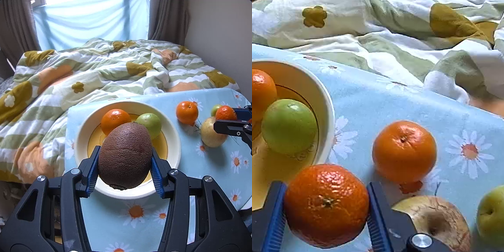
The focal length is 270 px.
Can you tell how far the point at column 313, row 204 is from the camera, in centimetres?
9.4 centimeters

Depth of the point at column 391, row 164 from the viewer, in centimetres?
22.8 centimeters

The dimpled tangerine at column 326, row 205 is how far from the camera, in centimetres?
9.4 centimeters

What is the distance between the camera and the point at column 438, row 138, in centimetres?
28.3 centimeters

